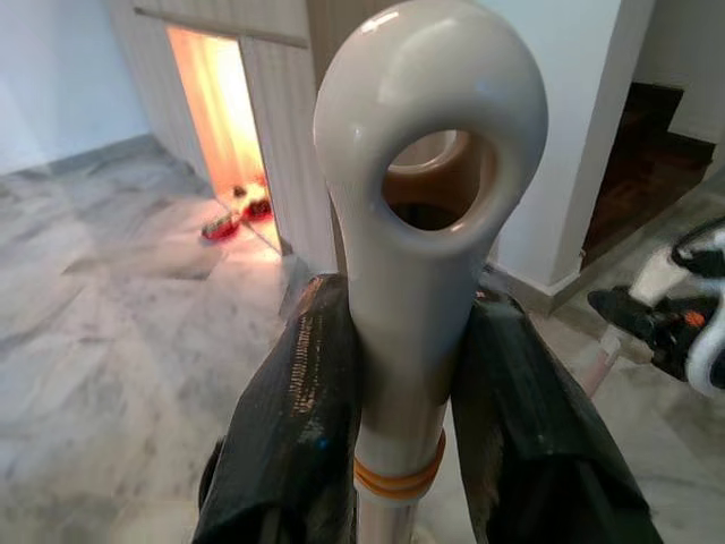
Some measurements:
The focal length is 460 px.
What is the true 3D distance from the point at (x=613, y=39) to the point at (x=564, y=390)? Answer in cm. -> 116.6 centimetres
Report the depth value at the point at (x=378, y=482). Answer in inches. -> 4.1 inches
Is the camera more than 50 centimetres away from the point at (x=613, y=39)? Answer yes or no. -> yes
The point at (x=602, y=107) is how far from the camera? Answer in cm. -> 107.3 centimetres
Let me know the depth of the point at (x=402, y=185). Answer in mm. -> 75 millimetres
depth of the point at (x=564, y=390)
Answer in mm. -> 64 millimetres
